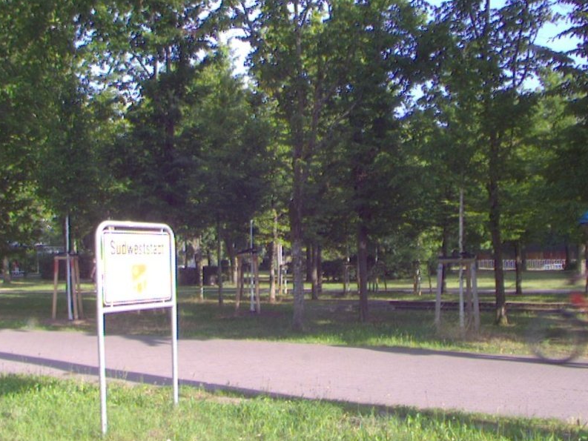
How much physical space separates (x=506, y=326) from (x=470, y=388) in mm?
6949

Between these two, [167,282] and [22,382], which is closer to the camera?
[167,282]

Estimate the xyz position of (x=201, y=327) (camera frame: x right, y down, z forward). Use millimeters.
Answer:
(-1862, 2056, 14316)

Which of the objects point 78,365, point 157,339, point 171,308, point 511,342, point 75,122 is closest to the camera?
point 171,308

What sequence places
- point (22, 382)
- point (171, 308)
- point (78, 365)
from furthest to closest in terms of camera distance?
point (78, 365)
point (22, 382)
point (171, 308)

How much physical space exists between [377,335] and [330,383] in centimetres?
377

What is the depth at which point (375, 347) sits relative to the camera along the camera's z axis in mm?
10564

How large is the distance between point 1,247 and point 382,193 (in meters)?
12.2

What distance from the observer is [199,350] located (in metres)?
10.6

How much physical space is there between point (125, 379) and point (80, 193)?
29.1 ft

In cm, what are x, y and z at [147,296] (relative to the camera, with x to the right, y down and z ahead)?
(-132, 65, 644)

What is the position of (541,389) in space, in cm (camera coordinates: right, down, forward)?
(253, 167, 748)

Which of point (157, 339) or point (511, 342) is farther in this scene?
point (157, 339)

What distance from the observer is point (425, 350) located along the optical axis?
1019 centimetres

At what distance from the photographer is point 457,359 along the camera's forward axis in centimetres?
941

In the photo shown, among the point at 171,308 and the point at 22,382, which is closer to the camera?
the point at 171,308

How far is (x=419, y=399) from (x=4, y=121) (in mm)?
13627

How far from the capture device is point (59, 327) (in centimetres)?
1447

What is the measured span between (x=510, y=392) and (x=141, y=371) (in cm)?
440

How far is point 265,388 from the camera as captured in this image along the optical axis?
25.2ft

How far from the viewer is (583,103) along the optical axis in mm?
10337

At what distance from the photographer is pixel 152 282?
6.54 metres

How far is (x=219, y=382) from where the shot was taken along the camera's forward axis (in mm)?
8070
